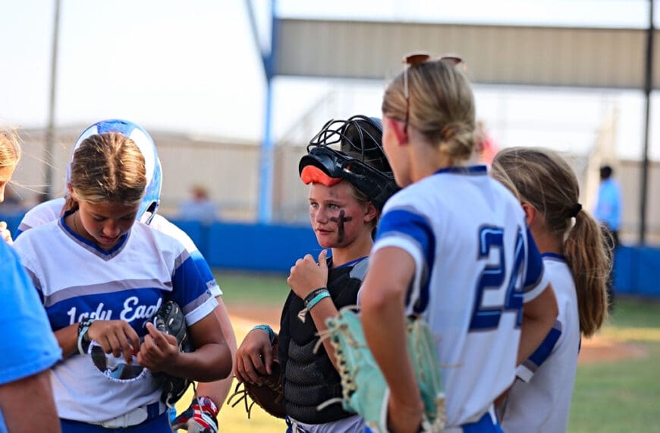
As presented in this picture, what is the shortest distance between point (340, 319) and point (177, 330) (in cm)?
79

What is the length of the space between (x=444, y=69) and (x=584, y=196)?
66.6ft

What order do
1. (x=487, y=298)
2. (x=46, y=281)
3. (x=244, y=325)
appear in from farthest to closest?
(x=244, y=325) > (x=46, y=281) > (x=487, y=298)

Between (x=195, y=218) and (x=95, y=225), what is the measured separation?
18983mm

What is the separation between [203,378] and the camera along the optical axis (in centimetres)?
273

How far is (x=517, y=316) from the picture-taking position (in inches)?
89.5

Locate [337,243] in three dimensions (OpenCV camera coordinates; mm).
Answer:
(27, 91, 2916)

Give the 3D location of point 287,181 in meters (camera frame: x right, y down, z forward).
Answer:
(-1.04, -0.87, 21.39)

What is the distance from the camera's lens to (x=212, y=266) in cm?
1759

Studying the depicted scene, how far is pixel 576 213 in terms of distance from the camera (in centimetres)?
301

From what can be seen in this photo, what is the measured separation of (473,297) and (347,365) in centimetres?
35

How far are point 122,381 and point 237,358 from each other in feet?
1.65

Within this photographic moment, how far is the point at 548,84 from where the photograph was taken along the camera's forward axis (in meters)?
19.2

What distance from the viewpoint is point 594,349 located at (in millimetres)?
10078

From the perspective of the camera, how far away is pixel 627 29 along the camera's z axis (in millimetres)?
18438

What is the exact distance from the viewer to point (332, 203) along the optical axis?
2.92 meters

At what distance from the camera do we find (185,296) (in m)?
2.78

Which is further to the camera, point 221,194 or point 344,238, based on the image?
point 221,194

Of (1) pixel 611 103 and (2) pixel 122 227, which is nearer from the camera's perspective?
(2) pixel 122 227

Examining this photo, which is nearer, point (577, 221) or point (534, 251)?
point (534, 251)

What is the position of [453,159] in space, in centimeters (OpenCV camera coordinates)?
(31, -14, 218)

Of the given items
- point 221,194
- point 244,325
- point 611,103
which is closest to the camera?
point 244,325

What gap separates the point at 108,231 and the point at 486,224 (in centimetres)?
116
